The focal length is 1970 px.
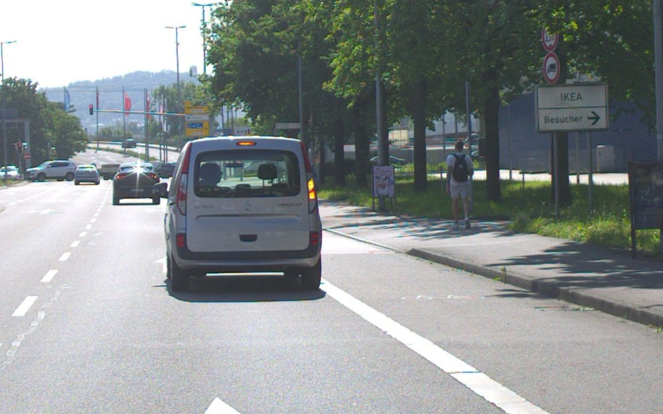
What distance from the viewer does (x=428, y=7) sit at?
50.9 meters

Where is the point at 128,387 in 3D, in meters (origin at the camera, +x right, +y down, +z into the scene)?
(-1.34, 1.18, 12.99)

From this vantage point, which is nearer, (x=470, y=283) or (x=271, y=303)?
(x=271, y=303)

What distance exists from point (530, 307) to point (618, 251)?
8162 mm

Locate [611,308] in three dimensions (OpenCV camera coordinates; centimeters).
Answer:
(275, 99, 1946)

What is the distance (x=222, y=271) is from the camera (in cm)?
2273

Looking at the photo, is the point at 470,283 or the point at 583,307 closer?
the point at 583,307

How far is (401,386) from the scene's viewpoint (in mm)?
12892

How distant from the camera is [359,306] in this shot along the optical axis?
20023mm

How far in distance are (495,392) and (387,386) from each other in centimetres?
79

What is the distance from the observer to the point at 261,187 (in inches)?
902

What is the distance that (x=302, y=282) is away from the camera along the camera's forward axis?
79.9 feet

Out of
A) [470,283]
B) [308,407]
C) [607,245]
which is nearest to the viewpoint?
[308,407]

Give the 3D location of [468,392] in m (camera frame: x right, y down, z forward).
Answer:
(0.87, 1.18, 12.62)

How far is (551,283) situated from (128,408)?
36.7 ft

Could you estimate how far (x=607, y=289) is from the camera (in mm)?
20596

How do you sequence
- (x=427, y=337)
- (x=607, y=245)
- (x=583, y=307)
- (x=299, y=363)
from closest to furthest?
(x=299, y=363) → (x=427, y=337) → (x=583, y=307) → (x=607, y=245)

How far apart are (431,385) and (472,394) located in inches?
22.1

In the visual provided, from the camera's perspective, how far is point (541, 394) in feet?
40.6

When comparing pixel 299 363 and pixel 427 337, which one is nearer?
pixel 299 363

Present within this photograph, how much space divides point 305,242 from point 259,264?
569 millimetres

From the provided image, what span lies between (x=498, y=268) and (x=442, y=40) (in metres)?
28.8

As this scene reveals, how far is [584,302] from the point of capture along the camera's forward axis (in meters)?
20.6
